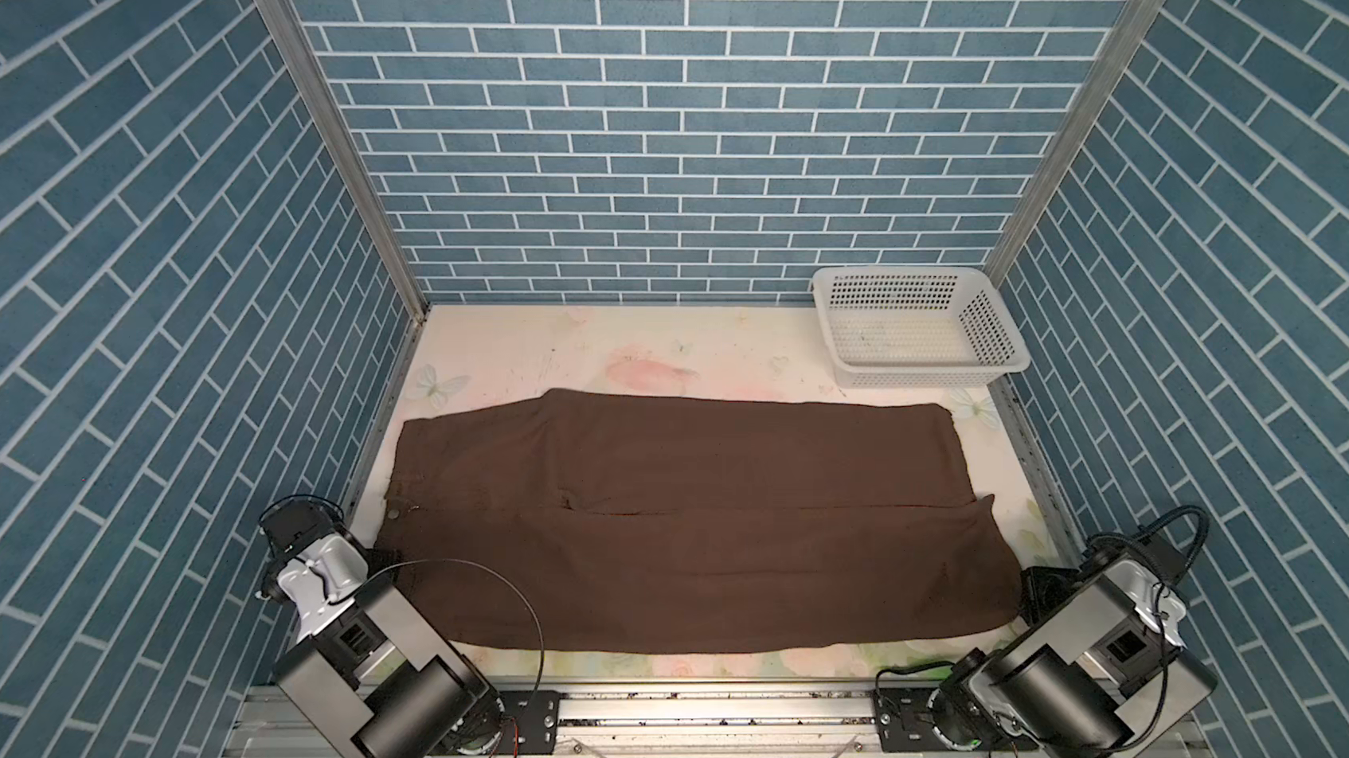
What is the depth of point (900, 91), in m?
0.91
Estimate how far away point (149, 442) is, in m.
0.63
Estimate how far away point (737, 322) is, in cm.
121.8
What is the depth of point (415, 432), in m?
1.02
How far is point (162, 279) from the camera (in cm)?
63.3
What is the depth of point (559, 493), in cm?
92.0
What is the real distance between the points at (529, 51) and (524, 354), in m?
0.54
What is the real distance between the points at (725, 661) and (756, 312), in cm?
68.3
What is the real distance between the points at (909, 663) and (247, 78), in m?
1.18
